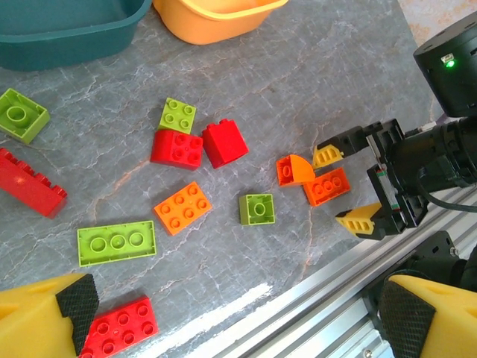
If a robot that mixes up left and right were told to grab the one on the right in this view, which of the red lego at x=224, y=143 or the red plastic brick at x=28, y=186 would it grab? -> The red plastic brick
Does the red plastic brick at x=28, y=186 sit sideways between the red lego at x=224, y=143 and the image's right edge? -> No
